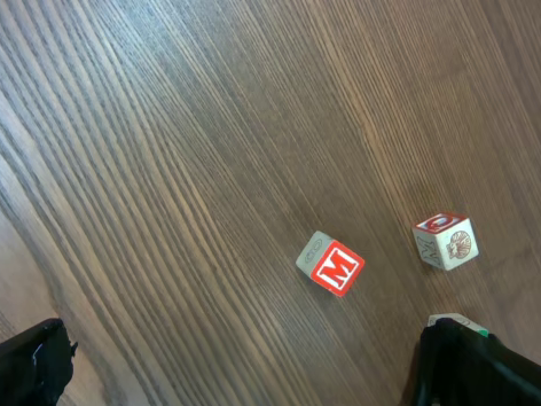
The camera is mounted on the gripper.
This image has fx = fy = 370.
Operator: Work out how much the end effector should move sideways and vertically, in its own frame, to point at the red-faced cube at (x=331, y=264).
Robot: 2.1 inches to the right and 2.8 inches down
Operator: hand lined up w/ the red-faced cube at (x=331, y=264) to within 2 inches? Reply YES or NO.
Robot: NO
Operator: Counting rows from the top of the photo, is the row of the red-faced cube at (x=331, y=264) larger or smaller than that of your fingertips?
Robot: smaller
